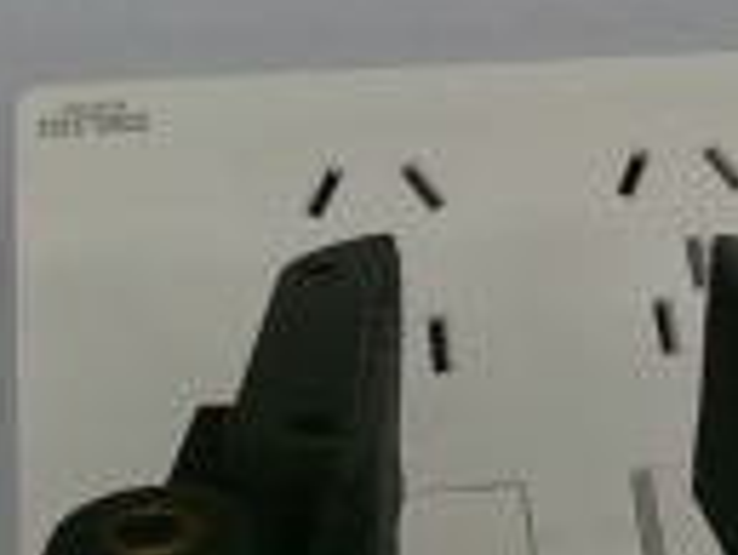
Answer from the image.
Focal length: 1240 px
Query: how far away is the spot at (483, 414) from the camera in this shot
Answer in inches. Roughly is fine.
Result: Approximately 6 inches
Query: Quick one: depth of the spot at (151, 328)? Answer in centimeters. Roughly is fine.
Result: Approximately 16 centimeters
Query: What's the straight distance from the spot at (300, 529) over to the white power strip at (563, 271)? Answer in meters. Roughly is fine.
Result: Approximately 0.09 meters
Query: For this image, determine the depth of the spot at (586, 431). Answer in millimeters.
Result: Approximately 158 millimeters
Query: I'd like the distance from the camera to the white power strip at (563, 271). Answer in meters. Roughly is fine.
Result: Approximately 0.17 meters
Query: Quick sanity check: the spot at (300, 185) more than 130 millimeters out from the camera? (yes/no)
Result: Yes
